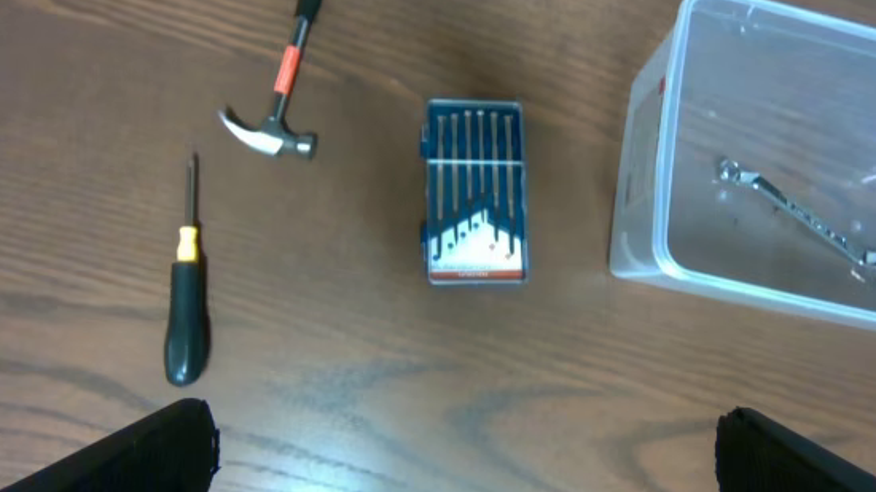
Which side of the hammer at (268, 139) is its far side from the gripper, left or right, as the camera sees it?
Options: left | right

left

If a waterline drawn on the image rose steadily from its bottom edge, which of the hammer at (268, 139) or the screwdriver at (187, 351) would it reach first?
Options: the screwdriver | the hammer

the screwdriver

